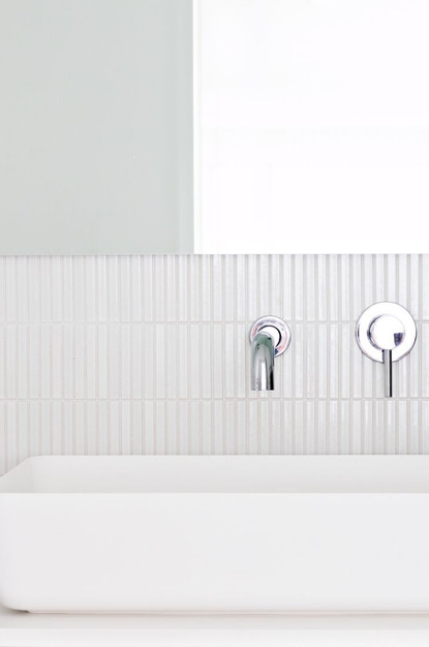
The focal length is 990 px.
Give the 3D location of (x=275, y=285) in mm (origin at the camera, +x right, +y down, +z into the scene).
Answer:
(93, -57, 1499)

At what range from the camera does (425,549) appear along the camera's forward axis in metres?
1.08

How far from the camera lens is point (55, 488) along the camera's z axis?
4.76ft

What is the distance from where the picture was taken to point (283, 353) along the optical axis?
1.49 meters

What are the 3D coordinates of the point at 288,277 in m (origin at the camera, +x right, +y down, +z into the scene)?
(0.11, -0.07, 1.50)

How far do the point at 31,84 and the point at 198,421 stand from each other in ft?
1.85

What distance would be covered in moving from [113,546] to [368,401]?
530 millimetres

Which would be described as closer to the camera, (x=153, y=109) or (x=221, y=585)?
(x=221, y=585)

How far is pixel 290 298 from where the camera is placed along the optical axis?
4.91ft

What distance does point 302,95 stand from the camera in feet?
4.88

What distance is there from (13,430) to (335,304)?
20.8 inches

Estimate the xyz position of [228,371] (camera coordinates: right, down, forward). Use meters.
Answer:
(0.02, 0.07, 1.51)

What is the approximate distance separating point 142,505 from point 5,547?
0.16 metres

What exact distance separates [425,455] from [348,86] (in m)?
0.56

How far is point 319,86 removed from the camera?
1.48 metres

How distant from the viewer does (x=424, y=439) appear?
148 centimetres

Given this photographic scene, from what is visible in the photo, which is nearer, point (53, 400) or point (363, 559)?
point (363, 559)

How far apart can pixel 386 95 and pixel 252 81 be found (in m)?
0.20

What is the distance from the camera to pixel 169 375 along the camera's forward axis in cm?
151

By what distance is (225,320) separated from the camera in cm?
151

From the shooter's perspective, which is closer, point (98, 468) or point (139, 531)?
point (139, 531)
